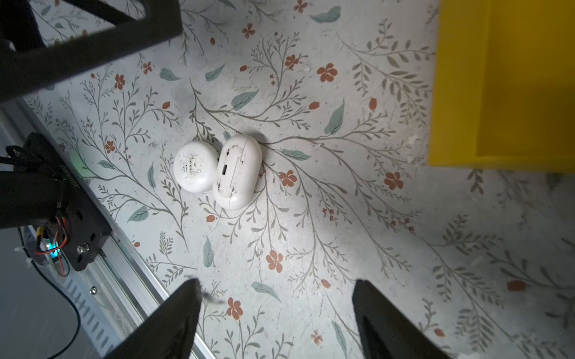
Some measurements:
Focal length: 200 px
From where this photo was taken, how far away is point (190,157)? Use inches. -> 7.8
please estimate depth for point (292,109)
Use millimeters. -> 192
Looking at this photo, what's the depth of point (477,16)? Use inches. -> 4.2
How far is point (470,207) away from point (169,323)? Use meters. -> 0.201
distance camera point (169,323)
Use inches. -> 2.8
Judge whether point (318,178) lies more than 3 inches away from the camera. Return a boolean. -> true
